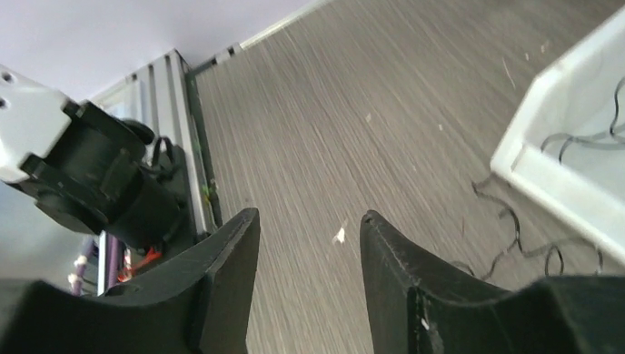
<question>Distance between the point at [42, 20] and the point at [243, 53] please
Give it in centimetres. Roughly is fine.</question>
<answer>Between the point at [42, 20] and the point at [243, 53], the distance is 27 cm.</answer>
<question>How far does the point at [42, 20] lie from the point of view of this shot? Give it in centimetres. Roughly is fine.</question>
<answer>From where the picture was taken, the point at [42, 20] is about 51 cm away.</answer>
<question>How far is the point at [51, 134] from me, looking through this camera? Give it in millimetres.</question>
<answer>The point at [51, 134] lies at roughly 267 mm from the camera.</answer>
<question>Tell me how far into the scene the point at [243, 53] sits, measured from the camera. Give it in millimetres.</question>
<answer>Seen from the camera, the point at [243, 53] lies at a depth of 523 mm.</answer>
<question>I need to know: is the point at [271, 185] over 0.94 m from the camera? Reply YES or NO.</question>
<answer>NO</answer>
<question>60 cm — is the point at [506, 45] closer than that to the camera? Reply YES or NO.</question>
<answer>YES</answer>
